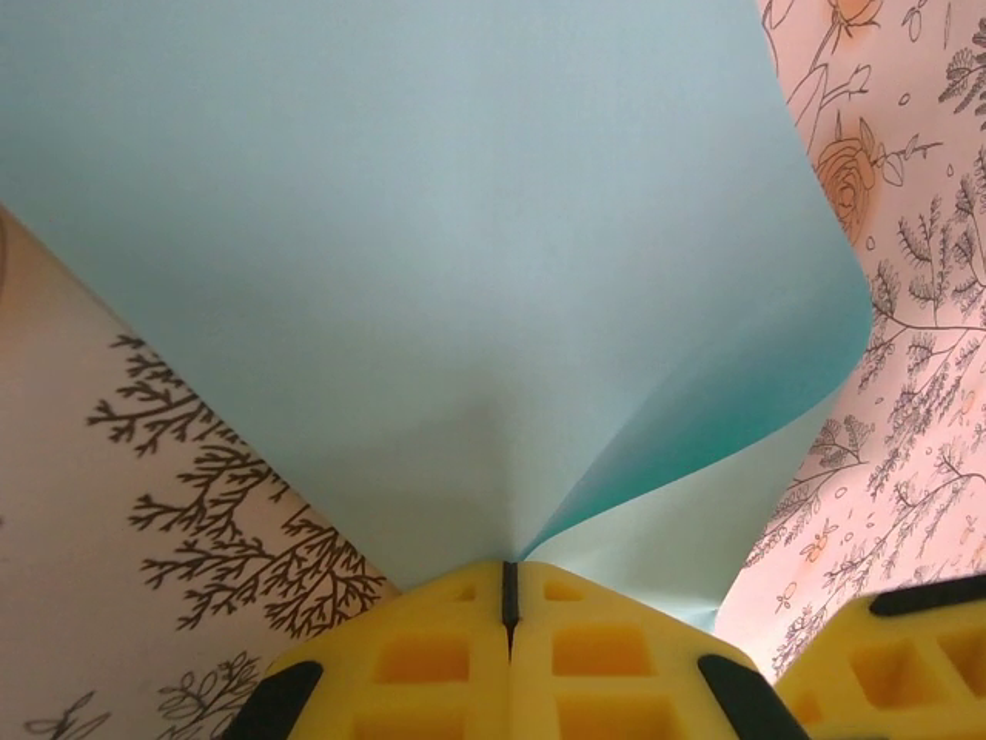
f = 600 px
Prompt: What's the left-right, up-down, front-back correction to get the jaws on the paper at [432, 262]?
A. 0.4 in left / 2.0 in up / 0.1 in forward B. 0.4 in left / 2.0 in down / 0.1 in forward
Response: A

